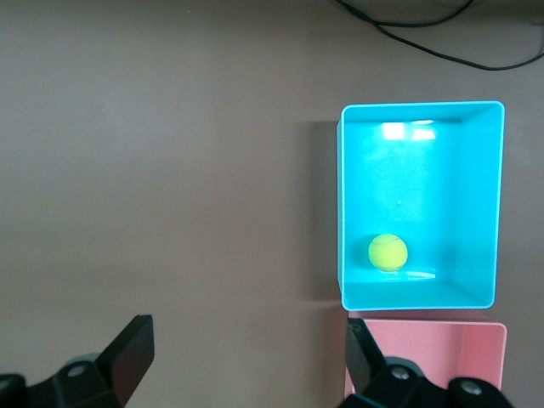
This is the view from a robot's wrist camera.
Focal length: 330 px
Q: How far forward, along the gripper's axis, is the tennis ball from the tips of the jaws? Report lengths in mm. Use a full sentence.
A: In the gripper's forward direction, the gap from the tips to the tennis ball measures 385mm.
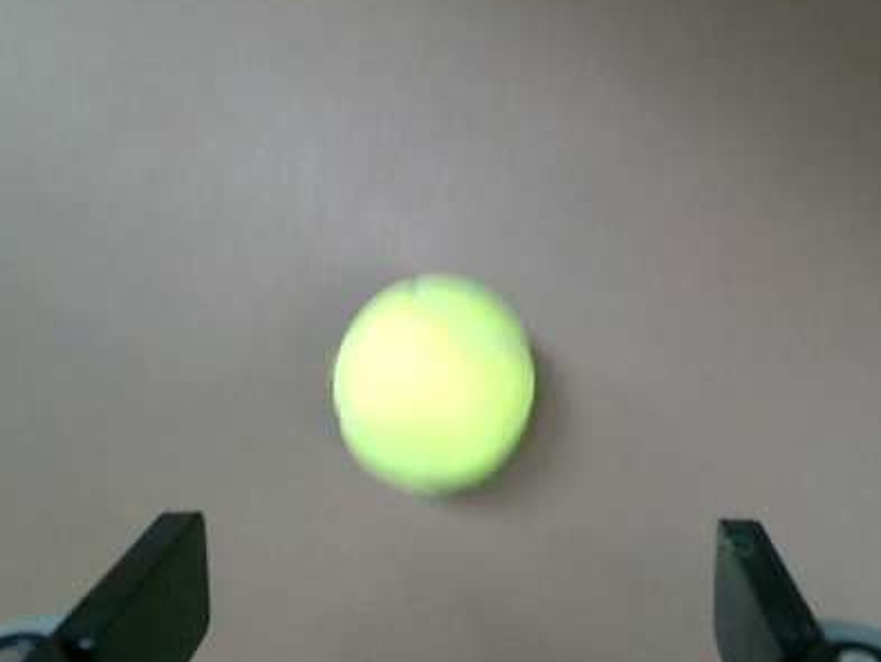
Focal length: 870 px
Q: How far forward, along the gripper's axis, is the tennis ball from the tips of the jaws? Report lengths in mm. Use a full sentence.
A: In the gripper's forward direction, the gap from the tips to the tennis ball measures 99mm.
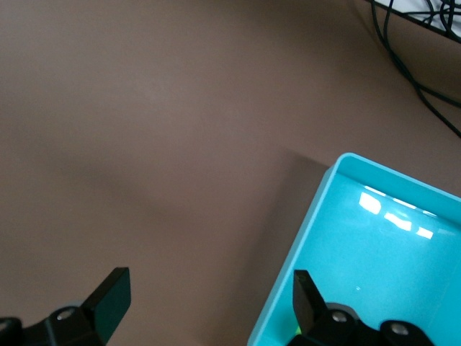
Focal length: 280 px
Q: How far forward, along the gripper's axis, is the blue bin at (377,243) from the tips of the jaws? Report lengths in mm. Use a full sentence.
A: In the gripper's forward direction, the gap from the tips to the blue bin measures 231mm.
